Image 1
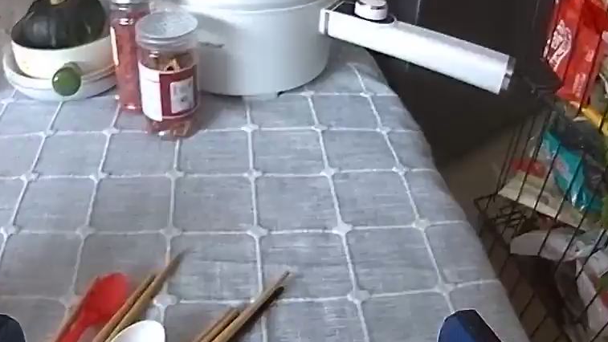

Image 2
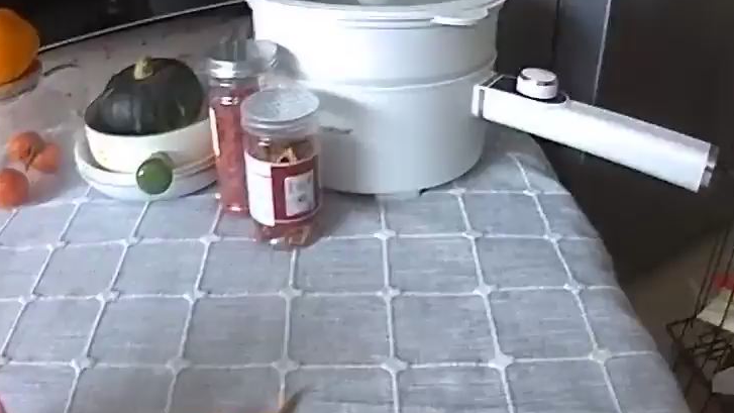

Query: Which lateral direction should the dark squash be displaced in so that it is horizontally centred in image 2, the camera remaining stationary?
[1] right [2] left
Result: 1
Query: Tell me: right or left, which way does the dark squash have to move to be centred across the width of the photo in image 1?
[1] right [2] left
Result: 1
